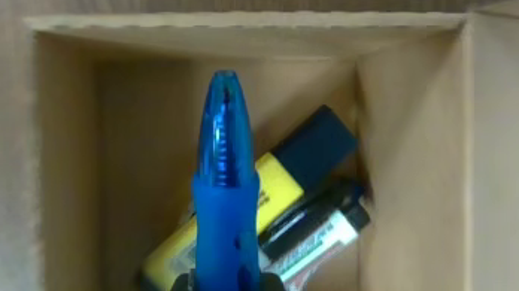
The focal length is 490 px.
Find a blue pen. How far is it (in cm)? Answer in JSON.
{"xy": [227, 178], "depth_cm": 8.4}
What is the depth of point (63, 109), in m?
0.168
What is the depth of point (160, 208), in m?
0.241
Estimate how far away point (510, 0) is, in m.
0.251
